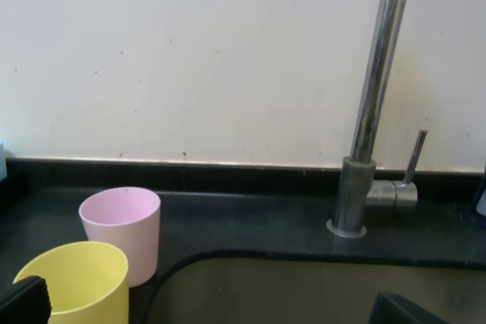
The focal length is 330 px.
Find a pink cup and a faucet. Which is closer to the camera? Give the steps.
Pink cup: at (120, 211), depth ≈ 34.3 cm
Faucet: at (363, 192), depth ≈ 39.2 cm
Depths: 34.3 < 39.2
Closer: pink cup
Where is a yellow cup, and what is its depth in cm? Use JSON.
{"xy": [81, 267], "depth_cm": 26.2}
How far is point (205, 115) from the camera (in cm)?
47.7
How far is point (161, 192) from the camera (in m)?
0.513
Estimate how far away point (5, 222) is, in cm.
44.1
